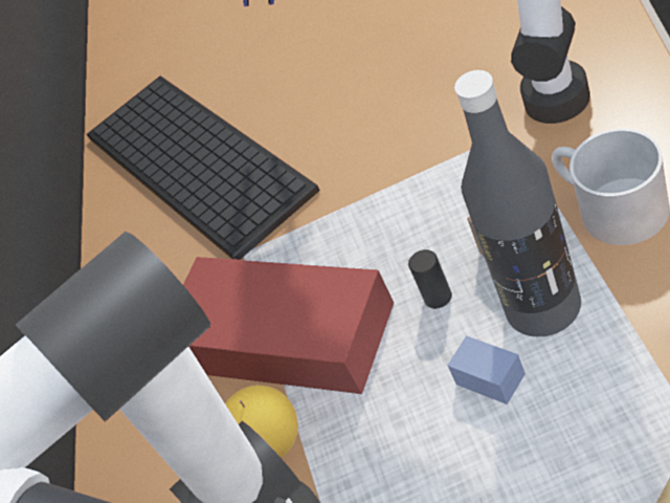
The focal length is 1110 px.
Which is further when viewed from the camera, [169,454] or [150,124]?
[150,124]

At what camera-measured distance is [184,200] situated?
133.7cm

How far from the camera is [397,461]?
103.6 cm

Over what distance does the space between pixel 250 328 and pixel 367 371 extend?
12.5 centimetres

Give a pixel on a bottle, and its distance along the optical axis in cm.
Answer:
[515,217], 93.9 cm

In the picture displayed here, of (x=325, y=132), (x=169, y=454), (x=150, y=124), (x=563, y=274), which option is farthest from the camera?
(x=150, y=124)

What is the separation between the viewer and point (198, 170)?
1362 millimetres

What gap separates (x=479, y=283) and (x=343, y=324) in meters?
0.15

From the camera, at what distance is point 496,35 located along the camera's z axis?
1367mm

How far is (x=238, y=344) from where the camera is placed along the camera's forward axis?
111.1 centimetres

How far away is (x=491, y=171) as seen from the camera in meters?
0.92

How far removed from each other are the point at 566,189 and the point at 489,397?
0.26m

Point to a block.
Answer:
(486, 369)

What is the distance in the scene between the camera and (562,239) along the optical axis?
1.00 m

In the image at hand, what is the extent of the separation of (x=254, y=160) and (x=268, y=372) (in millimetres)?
318

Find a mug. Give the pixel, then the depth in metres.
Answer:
(618, 172), 1.148 metres

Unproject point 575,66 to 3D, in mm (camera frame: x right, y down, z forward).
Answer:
(268, -206, 1237)

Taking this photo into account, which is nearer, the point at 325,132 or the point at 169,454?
the point at 169,454

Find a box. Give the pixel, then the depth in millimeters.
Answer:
[289,322], 1107 millimeters

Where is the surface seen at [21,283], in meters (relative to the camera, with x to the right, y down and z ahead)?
(-0.377, 0.038, 1.346)

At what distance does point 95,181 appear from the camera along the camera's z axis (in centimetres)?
144.0
